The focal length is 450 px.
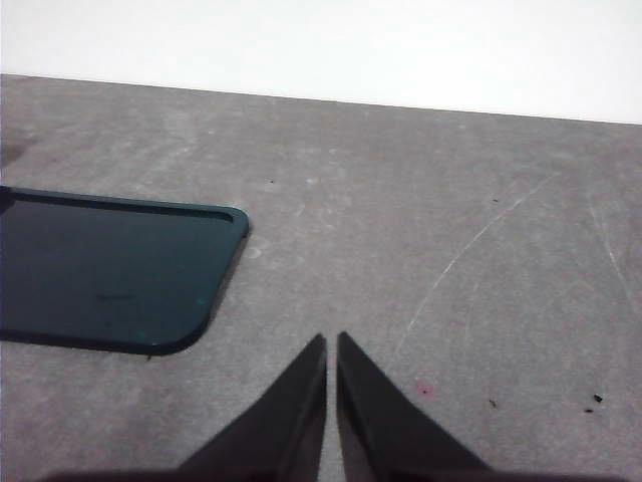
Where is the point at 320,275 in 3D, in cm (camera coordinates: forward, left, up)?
(33.4, 0.6, -2.7)

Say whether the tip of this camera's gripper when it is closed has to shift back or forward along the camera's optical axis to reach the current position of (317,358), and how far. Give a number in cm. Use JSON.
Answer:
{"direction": "back", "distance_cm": 1.9}

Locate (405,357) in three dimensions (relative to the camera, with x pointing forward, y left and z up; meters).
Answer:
(0.272, -0.046, -0.071)

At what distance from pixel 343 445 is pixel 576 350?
9.19 inches

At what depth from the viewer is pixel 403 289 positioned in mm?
326

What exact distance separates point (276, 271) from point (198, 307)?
66 millimetres

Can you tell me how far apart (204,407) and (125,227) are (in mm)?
190

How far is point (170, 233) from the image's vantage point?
14.31 inches

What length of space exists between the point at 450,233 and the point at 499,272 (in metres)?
0.059

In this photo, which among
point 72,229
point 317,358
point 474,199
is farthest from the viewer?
point 474,199

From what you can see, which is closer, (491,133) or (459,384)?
(459,384)

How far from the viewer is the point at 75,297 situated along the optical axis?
0.295m

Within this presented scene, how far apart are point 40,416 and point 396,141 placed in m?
0.463

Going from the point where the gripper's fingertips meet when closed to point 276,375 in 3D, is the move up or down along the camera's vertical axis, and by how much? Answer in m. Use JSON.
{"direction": "down", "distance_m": 0.047}

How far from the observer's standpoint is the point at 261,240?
1.207 feet

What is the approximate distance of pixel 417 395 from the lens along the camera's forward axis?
0.250 m

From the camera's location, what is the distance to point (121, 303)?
11.51 inches

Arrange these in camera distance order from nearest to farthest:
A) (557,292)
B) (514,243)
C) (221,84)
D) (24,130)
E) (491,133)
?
(557,292)
(514,243)
(24,130)
(491,133)
(221,84)

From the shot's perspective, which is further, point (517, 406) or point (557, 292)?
point (557, 292)

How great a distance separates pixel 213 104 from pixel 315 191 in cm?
28.3

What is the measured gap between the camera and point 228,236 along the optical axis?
14.17 inches

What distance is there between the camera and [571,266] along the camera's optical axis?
0.362 metres

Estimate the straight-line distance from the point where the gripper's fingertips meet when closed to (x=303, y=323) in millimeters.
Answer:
171

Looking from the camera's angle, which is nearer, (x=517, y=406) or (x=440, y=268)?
(x=517, y=406)

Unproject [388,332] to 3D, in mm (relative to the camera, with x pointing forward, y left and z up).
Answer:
(289, -38, -60)

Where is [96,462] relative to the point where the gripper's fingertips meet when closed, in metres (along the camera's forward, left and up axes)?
(0.086, 0.108, -0.073)

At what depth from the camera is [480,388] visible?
257 millimetres
